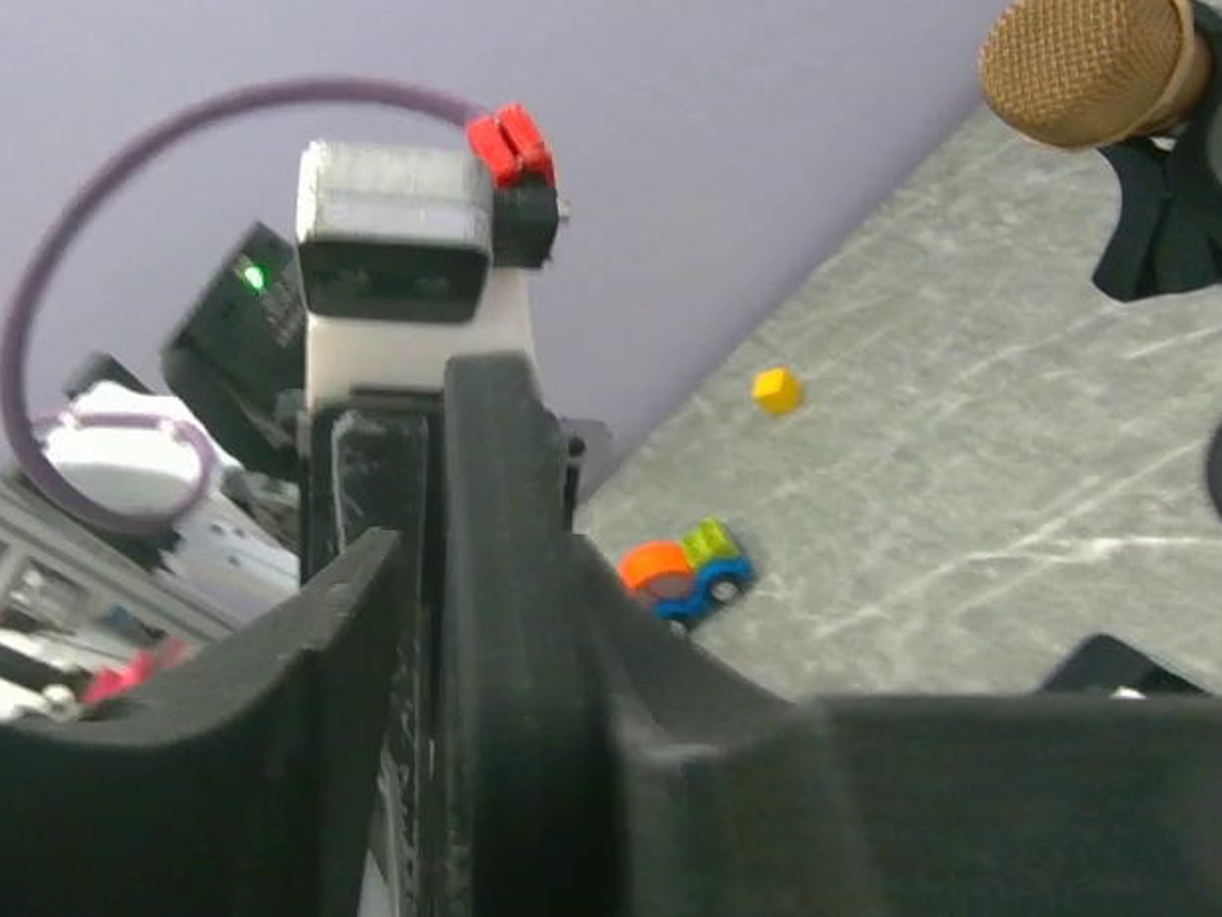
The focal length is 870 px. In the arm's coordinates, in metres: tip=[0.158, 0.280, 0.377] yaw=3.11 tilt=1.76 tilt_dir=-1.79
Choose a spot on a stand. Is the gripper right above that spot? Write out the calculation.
Stand: pixel (1205, 234)
Going straight down, the gripper lands: below the image
Gap right in the image ≈ 0.163 m
Gap up in the image ≈ 0.152 m
Image right, in the arm's axes = (cos(yaw), sin(yaw)) = (cos(3.11), sin(3.11)) = (-1.000, 0.032)
Image up, in the arm's axes = (-sin(yaw), cos(yaw)) = (-0.032, -1.000)
Move = gap right × image right + gap up × image up = 0.163 × (-1.000, 0.032) + 0.152 × (-0.032, -1.000) = (-0.168, -0.147) m
New position = tip + move = (0.158, 0.280) + (-0.168, -0.147) = (-0.010, 0.133) m
Length of the move = √((-0.168)² + (-0.147)²) = 0.223 m
Lined up (within 0.02 m)? 0.223 ≥ 0.02, so no
